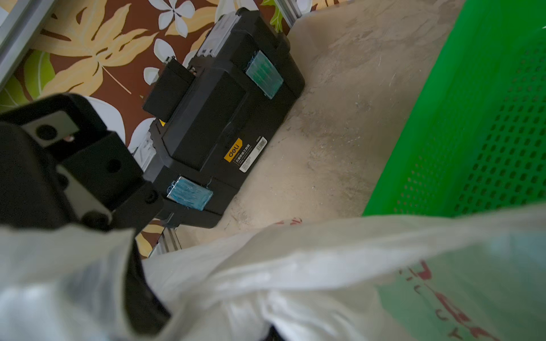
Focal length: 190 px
Q1. How much is the distance from the spot at pixel (66, 114) to the spot at pixel (124, 110)?
a. 67.0 cm b. 45.5 cm
A1. b.

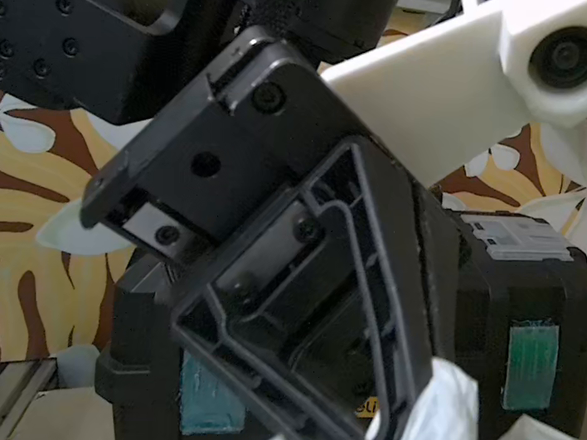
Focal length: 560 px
Q2. How much is the distance from the spot at pixel (481, 6) to the spot at pixel (263, 283)?
a. 8.9 cm b. 5.3 cm
A2. a.

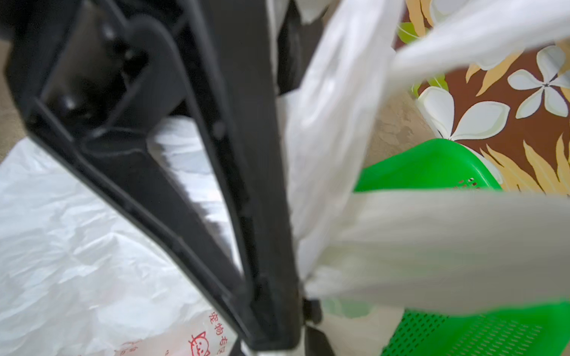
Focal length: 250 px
Q3. How much is the distance from the spot at pixel (58, 301) to the spot at pixel (522, 354)?
a. 42.7 cm b. 90.1 cm c. 190.1 cm
A3. a.

